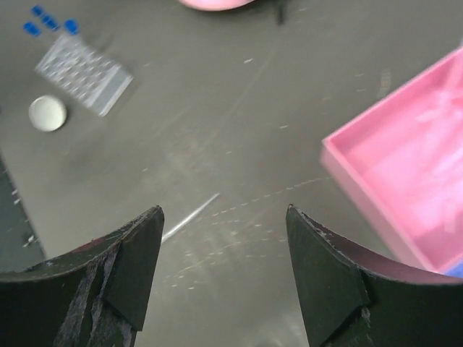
Measured against the pink tray at (x=372, y=157), does the white round cup sit left or right in the frame? left
left or right: gripper position relative to the blue cap at (x=30, y=27) in the image? right
For reaching the pink tray at (x=372, y=157), does the blue cap at (x=30, y=27) go up or down in the picture? down
To head to the white round cup, should the blue cap at (x=30, y=27) move down or up in the image? down
